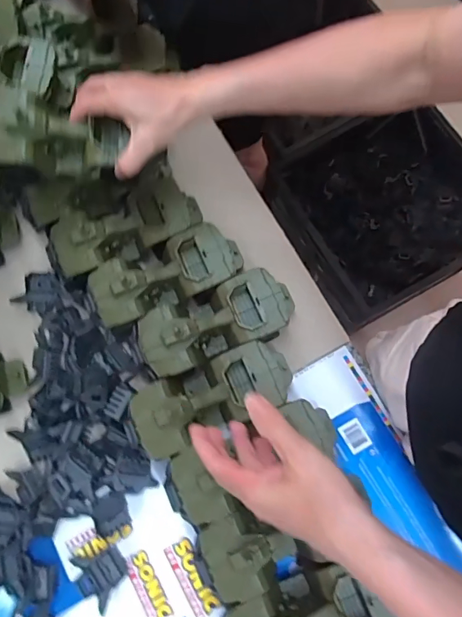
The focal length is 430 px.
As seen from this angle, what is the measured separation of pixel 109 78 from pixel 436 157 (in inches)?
36.26

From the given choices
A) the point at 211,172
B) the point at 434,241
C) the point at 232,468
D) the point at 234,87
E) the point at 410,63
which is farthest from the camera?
the point at 434,241

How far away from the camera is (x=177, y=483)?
0.452m

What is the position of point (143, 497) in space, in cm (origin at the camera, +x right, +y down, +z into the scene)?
(-10.5, 22.7, 50.8)

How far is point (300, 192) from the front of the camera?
1100mm

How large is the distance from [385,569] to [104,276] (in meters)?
0.403

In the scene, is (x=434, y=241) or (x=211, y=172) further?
(x=434, y=241)

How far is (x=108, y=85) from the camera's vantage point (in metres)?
0.425

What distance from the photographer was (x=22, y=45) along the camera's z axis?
20.07 inches

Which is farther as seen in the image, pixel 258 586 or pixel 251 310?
pixel 251 310

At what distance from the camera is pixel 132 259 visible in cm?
56.2

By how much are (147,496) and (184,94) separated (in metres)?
0.441

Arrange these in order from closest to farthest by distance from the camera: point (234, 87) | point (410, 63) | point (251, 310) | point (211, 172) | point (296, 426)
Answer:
1. point (410, 63)
2. point (234, 87)
3. point (296, 426)
4. point (251, 310)
5. point (211, 172)

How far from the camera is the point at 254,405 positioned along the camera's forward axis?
313 millimetres

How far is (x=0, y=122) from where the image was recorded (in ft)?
1.413

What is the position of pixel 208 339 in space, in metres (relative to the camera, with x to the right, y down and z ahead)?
(-0.027, 0.038, 0.519)

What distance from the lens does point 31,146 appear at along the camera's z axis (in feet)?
1.435

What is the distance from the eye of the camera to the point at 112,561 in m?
0.490

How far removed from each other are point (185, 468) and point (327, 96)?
0.389 m

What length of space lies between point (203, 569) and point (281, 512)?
217 millimetres

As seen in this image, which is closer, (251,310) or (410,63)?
(410,63)

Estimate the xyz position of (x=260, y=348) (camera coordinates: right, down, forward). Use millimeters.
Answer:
(32, 45, 483)

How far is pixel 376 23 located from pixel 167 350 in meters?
0.361
